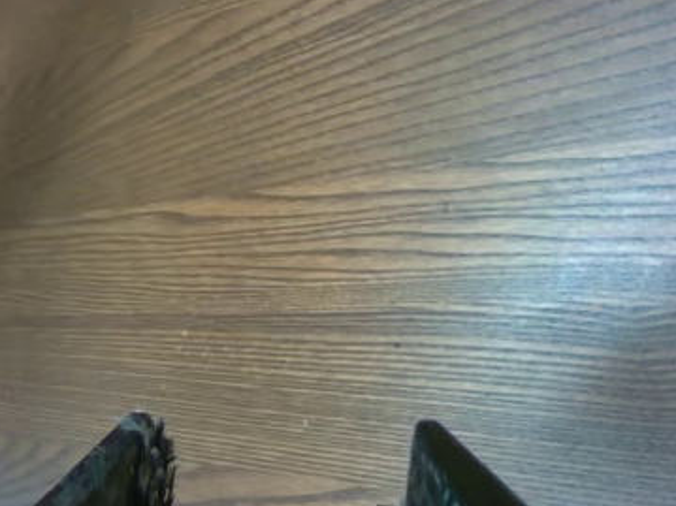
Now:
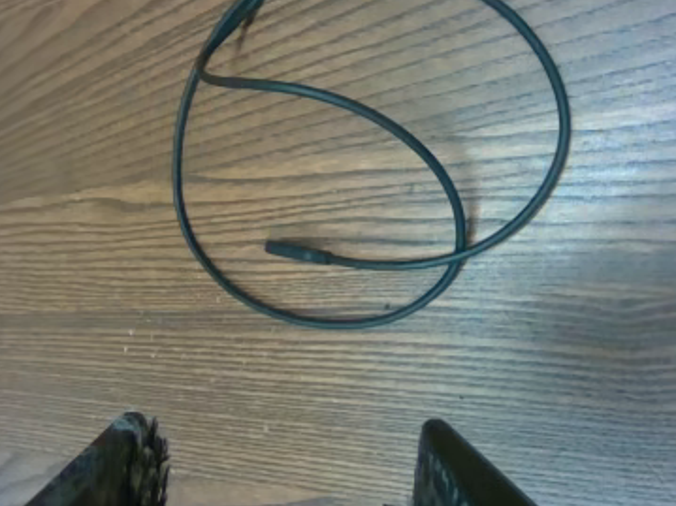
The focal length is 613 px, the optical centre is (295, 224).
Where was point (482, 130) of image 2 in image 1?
[510, 157]
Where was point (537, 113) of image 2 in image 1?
[559, 143]
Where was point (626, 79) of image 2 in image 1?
[637, 115]
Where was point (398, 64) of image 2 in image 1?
[437, 99]
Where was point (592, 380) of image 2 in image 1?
[606, 380]
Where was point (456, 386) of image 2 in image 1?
[482, 384]
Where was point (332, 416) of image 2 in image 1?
[367, 412]
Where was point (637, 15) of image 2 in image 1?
[647, 61]
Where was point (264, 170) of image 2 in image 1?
[314, 189]
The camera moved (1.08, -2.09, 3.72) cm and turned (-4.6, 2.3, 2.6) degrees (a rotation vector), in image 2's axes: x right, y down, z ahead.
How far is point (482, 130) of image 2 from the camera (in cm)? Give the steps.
Match in image 1: (510, 157)
Lens distortion: small
Without the rotation = (510, 157) rotated by (4.6, -2.3, -2.6) degrees = (481, 99)
Parallax in y = 99 − 130 = -31 px
Pixels from centre = 99 − 224 = -125 px
Depth = (focal length × move down − pixels from centre × move ahead) ÷ parallax = (613 × (-2.09) − (-125) × 3.72) ÷ (-31) = (-1281.17 − (-465)) ÷ (-31) = -816.17 ÷ (-31) = 26.3 cm
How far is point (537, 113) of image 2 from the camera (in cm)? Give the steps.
Match in image 1: (559, 143)
Lens distortion: small
Without the rotation = (559, 143) rotated by (4.6, -2.3, -2.6) degrees = (529, 83)
Parallax in y = 83 − 113 = -30 px
Pixels from centre = 83 − 224 = -141 px
Depth = (focal length × move down − pixels from centre × move ahead) ÷ parallax = (613 × (-2.09) − (-141) × 3.72) ÷ (-30) = (-1281.17 − (-524.52)) ÷ (-30) = -756.65 ÷ (-30) = 25.2 cm
